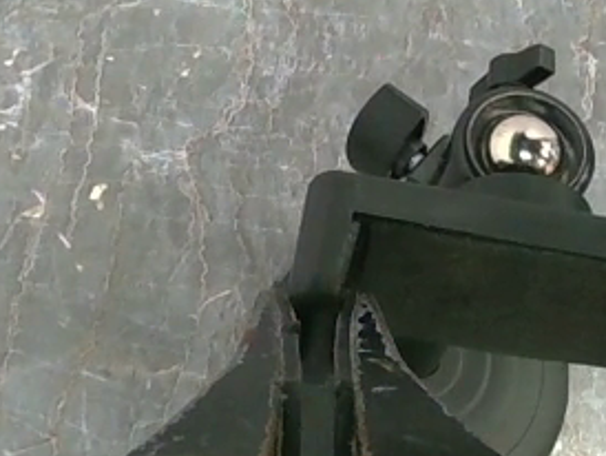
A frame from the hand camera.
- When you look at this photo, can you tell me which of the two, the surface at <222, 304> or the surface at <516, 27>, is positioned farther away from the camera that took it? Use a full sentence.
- Out of the surface at <222, 304> and the surface at <516, 27>, the one further from the camera is the surface at <516, 27>.
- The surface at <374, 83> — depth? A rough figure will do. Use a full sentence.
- From the viewpoint of this photo, the surface at <374, 83> is 37 centimeters away.
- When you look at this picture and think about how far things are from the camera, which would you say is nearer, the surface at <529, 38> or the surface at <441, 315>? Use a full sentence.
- Measured from the camera, the closer of the surface at <529, 38> and the surface at <441, 315> is the surface at <441, 315>.
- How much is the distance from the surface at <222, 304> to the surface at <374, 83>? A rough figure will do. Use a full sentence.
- As the crow flies, the surface at <222, 304> to the surface at <374, 83> is 12 centimeters.
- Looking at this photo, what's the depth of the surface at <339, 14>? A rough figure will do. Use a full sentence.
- The camera's distance to the surface at <339, 14> comes out to 38 centimeters.
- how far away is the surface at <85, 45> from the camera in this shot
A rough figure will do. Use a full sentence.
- In this image, the depth of the surface at <85, 45> is roughly 37 centimeters.
